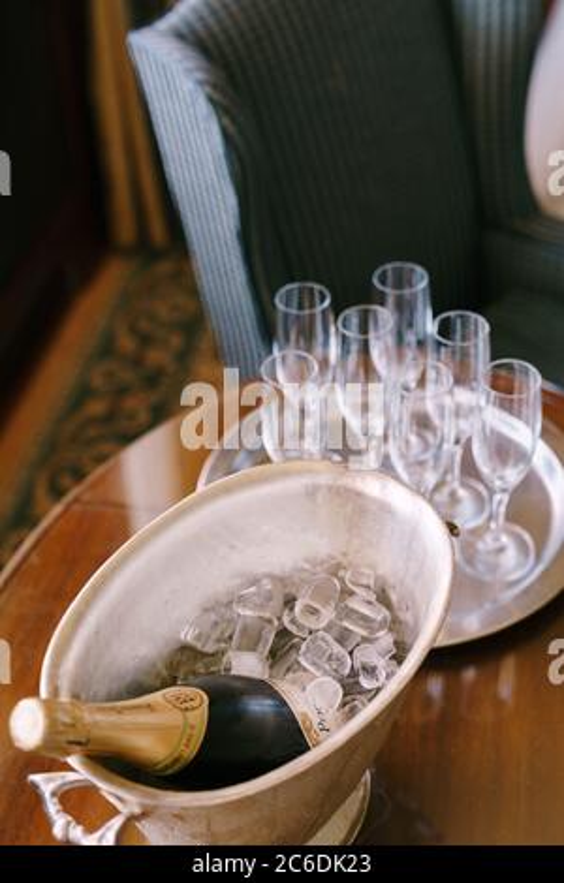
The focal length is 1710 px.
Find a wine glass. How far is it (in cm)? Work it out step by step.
Location: (504, 466)
Edge pixels: (495, 579), (514, 359)
Size in pixels = sqrt((514 - 495)**2 + (579 - 359)**2) = 221 px
True size ~ 18.5 cm
Distance = focal length * true size / size in pixels = 1710 * 18.5 / 221 = 143.1 cm
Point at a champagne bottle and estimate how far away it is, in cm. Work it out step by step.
Location: (179, 731)
Edge pixels: (10, 728), (326, 728)
Size in pixels = 326 - 10 = 316 px
True size ~ 21.0 cm
Distance = focal length * true size / size in pixels = 1710 * 21.0 / 316 = 113.6 cm
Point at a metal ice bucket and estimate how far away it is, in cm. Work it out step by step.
Location: (209, 572)
Edge pixels: (74, 842), (378, 474)
Size in pixels = sqrt((378 - 74)**2 + (842 - 474)**2) = 477 px
True size ~ 33.9 cm
Distance = focal length * true size / size in pixels = 1710 * 33.9 / 477 = 121.5 cm
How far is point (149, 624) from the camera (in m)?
1.220
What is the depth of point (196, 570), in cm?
124.7
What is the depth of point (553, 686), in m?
1.337
